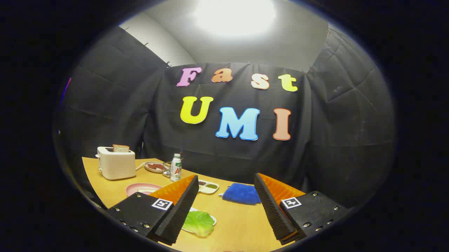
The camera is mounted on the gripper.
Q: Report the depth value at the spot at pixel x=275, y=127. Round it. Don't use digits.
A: thirty-one inches
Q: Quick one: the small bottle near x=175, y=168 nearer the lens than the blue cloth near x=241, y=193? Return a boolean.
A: false
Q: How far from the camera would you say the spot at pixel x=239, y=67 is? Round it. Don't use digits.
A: thirty-nine inches
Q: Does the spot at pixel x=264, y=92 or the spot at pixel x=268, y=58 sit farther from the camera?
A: the spot at pixel x=268, y=58
